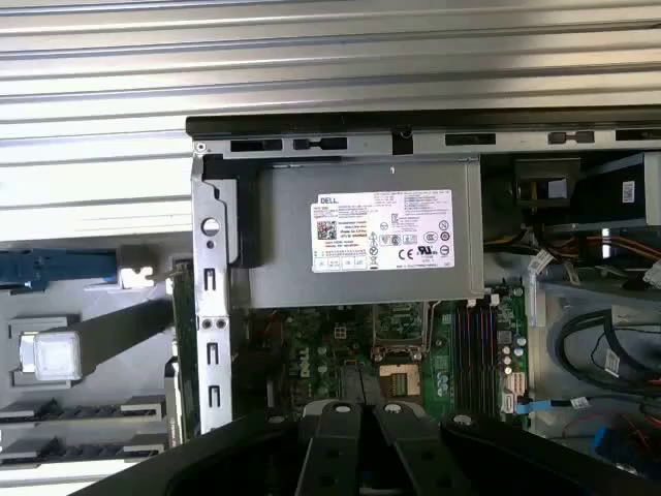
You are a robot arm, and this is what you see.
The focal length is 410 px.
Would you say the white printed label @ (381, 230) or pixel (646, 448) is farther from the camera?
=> pixel (646, 448)
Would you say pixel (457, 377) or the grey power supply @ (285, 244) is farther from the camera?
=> pixel (457, 377)
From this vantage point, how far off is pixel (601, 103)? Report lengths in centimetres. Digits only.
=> 37.6
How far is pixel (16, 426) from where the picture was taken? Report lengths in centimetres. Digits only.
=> 35.1
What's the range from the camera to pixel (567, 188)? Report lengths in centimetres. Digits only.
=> 22.7
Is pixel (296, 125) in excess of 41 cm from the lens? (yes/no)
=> no
